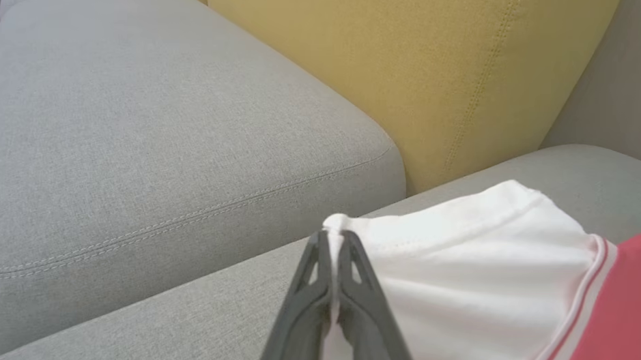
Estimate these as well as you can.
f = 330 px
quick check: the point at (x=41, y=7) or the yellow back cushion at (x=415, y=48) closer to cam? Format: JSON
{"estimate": "yellow back cushion at (x=415, y=48)"}
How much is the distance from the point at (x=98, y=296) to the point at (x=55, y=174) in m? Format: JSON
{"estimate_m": 0.140}
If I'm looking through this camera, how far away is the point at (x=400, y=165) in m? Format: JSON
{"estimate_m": 0.529}
